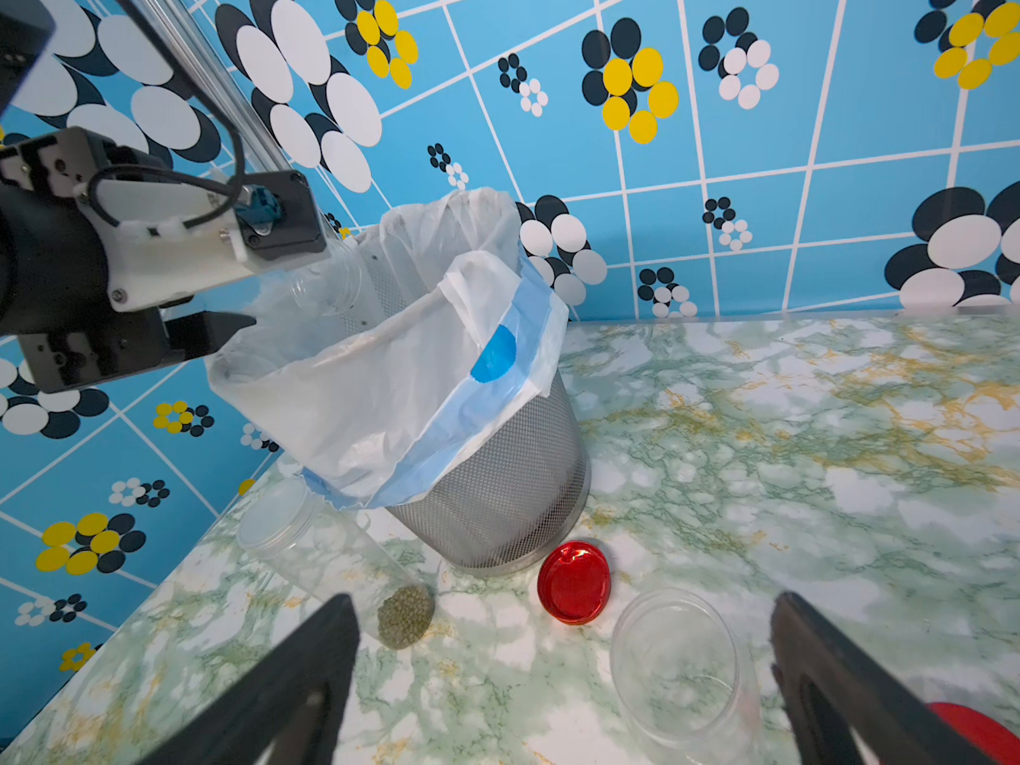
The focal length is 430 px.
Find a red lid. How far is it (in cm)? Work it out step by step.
Pixel: (574, 577)
Edges: (537, 582), (610, 582)
Size in the image = 610 - 537 = 73 px
Real size ≈ 6.5 cm
Depth = focal length * real size / size in the image = 430 * 6.5 / 73 = 38.3 cm
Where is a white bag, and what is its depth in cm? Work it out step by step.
Pixel: (382, 405)
Edges: (280, 444), (520, 250)
Size in the image = sqrt((520 - 280)^2 + (444 - 250)^2) = 309 px
Real size ≈ 18.6 cm
Depth = focal length * real size / size in the image = 430 * 18.6 / 309 = 25.9 cm
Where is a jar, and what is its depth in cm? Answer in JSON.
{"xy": [297, 532], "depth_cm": 29.9}
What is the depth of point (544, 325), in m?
0.26
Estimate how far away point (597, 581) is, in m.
0.37
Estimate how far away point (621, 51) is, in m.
0.45
